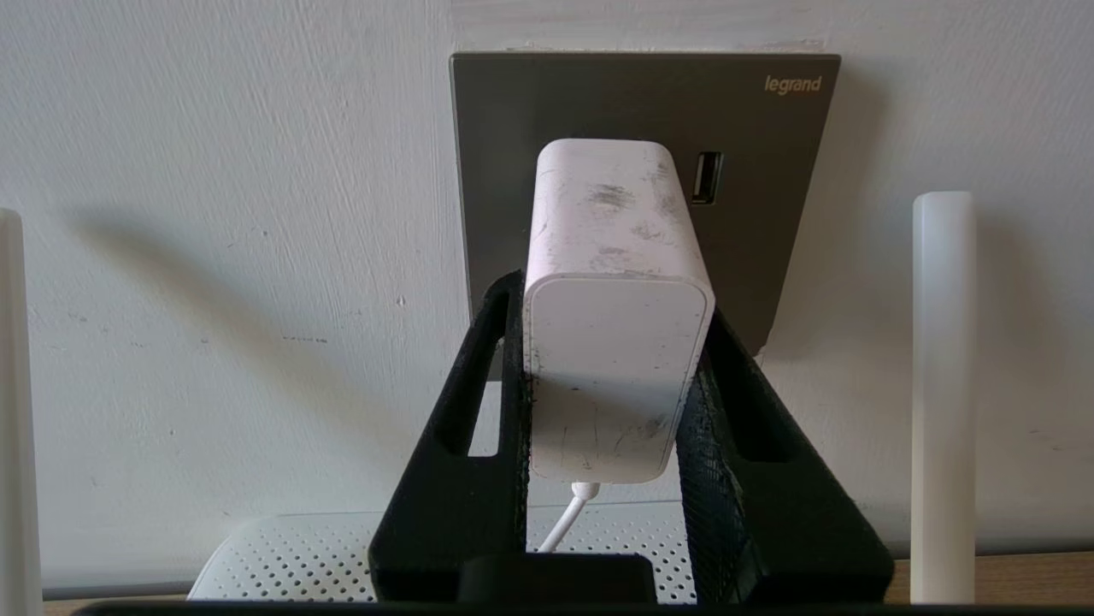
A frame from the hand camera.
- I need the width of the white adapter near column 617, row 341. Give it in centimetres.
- 3.1 centimetres
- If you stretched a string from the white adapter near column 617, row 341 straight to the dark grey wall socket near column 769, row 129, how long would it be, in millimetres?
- 73 millimetres
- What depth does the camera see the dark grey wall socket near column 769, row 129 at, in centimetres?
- 13.3 centimetres
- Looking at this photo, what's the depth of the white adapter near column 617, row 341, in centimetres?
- 9.6 centimetres
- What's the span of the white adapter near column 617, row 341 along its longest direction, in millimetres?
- 74 millimetres
